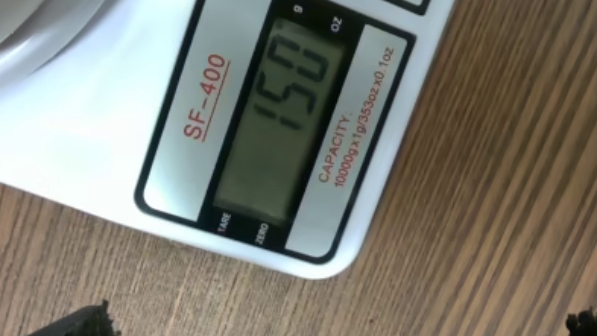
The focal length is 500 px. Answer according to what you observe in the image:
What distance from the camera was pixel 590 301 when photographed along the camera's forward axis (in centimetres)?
15.1

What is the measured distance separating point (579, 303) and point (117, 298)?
0.148 meters

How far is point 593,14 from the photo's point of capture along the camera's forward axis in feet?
0.453

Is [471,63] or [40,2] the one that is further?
[471,63]

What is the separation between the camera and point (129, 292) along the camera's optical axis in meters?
0.161

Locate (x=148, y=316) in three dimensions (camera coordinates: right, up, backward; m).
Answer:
(-0.047, -0.047, -0.162)

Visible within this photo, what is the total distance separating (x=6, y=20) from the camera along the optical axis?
9.5 centimetres

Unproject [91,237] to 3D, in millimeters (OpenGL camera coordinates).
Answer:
(-63, -21, -160)

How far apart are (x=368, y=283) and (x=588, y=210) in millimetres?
74

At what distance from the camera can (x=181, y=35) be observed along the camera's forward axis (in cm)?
12.6

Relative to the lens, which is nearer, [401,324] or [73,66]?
[73,66]

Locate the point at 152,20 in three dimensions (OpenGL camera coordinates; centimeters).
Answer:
(-3.5, 3.6, -12.6)

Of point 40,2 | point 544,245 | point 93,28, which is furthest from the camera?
point 544,245

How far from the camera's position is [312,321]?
0.521 ft

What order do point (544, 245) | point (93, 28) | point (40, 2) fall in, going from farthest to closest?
point (544, 245) > point (93, 28) > point (40, 2)

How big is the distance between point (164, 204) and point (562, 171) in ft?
0.387

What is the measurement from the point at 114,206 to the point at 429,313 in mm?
99

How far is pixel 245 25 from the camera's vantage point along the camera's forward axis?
12.6 centimetres

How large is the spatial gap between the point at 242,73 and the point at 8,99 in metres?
0.058

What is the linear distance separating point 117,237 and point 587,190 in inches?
5.80

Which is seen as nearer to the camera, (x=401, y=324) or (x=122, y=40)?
(x=122, y=40)

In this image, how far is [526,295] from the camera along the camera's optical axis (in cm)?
15.3

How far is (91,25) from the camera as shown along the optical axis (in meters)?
0.126
